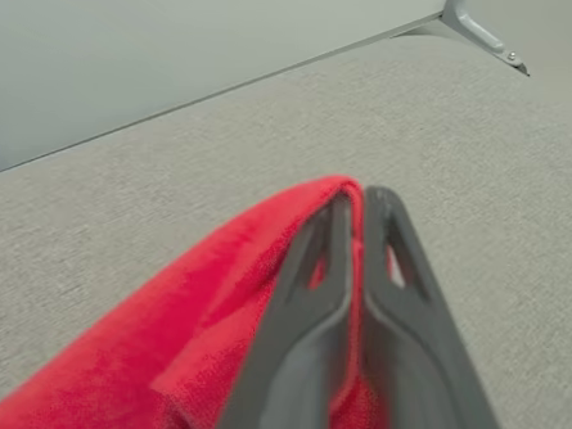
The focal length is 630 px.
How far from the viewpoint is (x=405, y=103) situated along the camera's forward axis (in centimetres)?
51.0

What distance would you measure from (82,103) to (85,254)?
0.486 m

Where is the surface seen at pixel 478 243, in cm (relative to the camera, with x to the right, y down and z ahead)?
(12.5, 1.8, 40.0)

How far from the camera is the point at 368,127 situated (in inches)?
18.61

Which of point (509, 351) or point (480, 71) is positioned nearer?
point (509, 351)

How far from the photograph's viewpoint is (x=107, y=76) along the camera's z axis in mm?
787

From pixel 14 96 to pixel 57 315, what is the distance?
480 millimetres

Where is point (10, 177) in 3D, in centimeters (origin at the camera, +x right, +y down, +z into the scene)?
(-17.1, -2.4, 40.6)

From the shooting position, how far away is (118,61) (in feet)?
2.571

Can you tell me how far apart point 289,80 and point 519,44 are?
3.792 ft

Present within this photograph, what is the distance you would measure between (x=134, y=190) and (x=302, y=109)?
0.497 ft

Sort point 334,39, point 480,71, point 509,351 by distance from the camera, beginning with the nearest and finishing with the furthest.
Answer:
point 509,351 → point 480,71 → point 334,39

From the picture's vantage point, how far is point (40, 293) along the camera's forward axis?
1.087 ft

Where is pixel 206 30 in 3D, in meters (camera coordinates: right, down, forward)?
(-0.107, -0.251, 0.848)

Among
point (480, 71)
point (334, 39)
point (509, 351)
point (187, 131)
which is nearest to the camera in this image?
point (509, 351)

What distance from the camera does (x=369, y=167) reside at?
17.28 inches

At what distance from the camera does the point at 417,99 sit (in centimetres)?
51.6

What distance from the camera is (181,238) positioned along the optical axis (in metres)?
0.368

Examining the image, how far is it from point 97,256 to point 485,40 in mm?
1069

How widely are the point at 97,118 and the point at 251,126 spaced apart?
0.426 m

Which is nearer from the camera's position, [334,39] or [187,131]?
[187,131]

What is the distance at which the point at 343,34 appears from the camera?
1069mm
